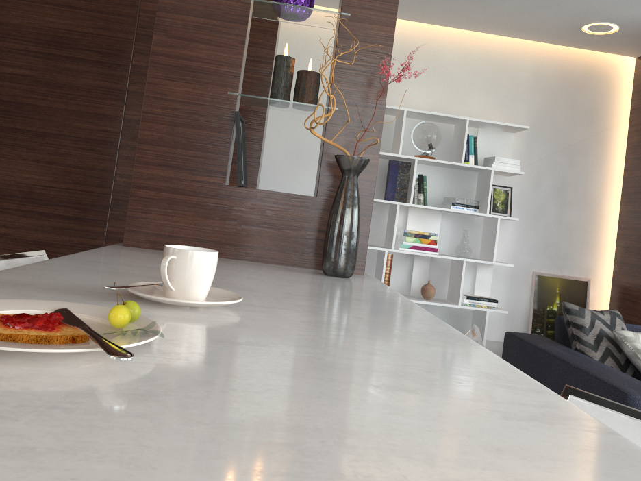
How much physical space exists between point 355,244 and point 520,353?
136 inches

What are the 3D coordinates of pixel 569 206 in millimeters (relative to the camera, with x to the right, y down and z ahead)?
(2066, -282, 4992)

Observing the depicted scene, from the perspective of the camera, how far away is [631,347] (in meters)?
2.53

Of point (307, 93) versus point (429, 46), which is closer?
point (307, 93)

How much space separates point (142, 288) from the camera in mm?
988

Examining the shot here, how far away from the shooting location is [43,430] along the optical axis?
0.41 m

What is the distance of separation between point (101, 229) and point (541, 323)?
11.7 feet

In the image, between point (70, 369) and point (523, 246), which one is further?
point (523, 246)

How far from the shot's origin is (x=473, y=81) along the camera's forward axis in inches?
192

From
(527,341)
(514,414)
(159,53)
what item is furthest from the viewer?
(527,341)

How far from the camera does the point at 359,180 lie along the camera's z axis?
6.06ft

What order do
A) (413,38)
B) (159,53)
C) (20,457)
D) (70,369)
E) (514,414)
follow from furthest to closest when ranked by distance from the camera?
(413,38) → (159,53) → (514,414) → (70,369) → (20,457)

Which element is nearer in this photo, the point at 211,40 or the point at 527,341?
the point at 211,40

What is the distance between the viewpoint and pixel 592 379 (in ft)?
7.00

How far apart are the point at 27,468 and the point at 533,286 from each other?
4994 mm

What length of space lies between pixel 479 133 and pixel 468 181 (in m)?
0.40

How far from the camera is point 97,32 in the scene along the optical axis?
9.67 ft

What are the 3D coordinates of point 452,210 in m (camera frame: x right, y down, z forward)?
(1.00, -0.23, 4.59)

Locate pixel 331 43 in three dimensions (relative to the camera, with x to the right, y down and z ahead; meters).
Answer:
(0.09, -1.58, 4.75)

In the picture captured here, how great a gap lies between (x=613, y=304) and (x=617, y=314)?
2339mm

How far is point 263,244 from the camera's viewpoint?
72.2 inches

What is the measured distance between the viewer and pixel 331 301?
1.20m

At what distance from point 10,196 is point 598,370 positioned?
8.86 ft
